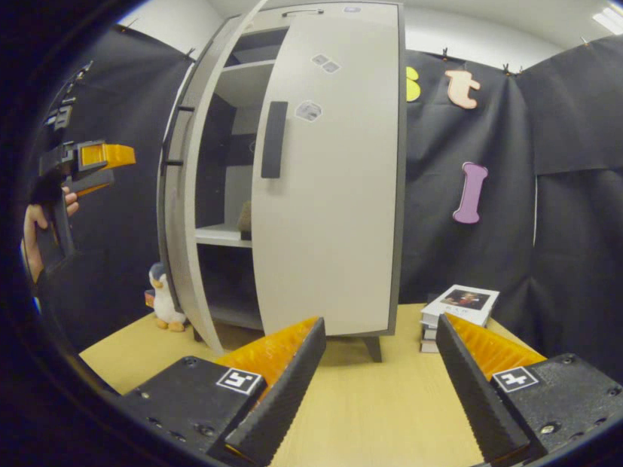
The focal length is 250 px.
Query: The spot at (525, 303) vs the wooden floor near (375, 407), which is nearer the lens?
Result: The wooden floor near (375, 407).
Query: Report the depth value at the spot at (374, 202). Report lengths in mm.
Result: 406mm.
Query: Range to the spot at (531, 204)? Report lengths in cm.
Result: 75.0cm.
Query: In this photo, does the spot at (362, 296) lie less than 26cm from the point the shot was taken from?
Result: No.
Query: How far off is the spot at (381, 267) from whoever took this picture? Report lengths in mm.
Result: 424mm.
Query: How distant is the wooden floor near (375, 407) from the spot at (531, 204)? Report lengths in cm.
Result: 111.6cm.
